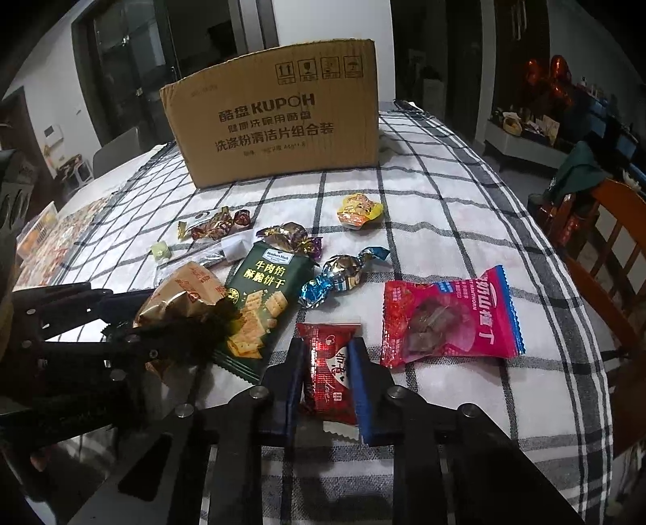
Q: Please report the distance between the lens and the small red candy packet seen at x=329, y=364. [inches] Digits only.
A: 4.4
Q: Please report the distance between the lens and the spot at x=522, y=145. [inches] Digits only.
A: 54.4
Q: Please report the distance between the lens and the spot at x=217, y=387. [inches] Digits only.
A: 4.9
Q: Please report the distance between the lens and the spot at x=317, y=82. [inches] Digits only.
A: 7.2
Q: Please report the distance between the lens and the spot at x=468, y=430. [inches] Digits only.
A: 2.2
